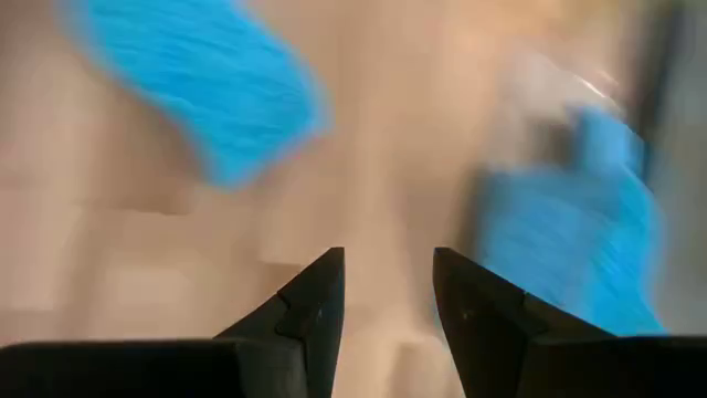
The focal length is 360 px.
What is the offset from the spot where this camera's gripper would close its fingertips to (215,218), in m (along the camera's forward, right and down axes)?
(0.073, -0.085, -0.008)

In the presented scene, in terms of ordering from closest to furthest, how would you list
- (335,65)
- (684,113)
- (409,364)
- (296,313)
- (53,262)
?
(296,313)
(53,262)
(335,65)
(409,364)
(684,113)

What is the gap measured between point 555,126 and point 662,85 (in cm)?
11.3

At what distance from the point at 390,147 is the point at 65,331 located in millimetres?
186

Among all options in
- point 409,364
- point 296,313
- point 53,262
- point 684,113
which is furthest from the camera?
point 684,113

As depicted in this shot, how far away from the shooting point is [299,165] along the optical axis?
0.20m

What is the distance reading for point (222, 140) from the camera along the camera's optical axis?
0.16 metres

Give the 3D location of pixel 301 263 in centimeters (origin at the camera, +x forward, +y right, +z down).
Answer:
(20.0, -3.4, 3.7)

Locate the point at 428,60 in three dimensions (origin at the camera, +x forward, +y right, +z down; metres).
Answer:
(0.221, 0.042, -0.086)

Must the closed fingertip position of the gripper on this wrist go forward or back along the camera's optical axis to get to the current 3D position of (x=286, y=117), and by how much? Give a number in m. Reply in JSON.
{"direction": "forward", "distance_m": 0.065}

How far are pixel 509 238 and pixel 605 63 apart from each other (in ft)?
0.60

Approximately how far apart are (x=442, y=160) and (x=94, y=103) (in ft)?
0.62

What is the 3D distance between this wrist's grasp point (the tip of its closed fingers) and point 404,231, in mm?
116

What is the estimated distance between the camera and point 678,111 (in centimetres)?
28.5

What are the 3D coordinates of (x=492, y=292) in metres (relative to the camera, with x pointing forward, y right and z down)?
(0.074, 0.027, 0.020)

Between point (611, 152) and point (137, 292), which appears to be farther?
point (611, 152)

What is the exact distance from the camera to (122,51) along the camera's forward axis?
148 mm

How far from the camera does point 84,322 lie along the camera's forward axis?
0.16 metres

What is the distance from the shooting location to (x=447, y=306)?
0.302 ft

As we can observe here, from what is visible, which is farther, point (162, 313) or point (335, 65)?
point (335, 65)

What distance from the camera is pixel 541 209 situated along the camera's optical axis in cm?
21.4

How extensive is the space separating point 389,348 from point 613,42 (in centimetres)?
29.0

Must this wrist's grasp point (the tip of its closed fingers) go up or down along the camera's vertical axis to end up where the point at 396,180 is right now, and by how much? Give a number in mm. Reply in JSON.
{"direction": "up", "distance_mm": 29}

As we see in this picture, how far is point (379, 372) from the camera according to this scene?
22.4 cm

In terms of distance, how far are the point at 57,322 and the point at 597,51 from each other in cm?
38.1

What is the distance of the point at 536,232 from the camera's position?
0.690ft

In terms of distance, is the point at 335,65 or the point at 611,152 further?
the point at 611,152
